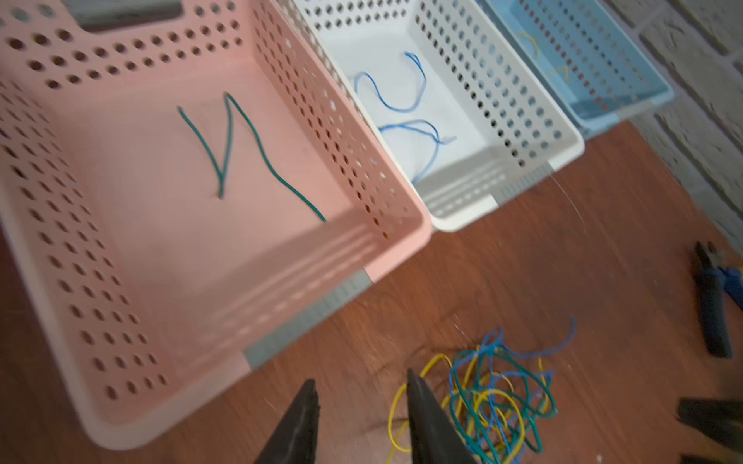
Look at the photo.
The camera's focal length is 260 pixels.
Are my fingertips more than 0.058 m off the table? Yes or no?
Yes.
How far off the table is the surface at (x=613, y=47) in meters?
~0.067 m.
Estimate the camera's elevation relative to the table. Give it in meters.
~0.241 m.
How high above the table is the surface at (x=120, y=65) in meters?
~0.023 m.
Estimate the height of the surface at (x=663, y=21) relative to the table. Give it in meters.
~0.078 m.
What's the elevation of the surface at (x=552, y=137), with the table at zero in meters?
~0.065 m.
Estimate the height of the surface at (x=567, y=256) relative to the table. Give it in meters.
~0.000 m.
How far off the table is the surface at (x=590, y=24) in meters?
~0.063 m.
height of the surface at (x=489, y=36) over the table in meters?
~0.074 m.
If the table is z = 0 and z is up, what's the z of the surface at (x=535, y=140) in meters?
~0.050 m.
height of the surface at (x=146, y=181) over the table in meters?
~0.000 m.
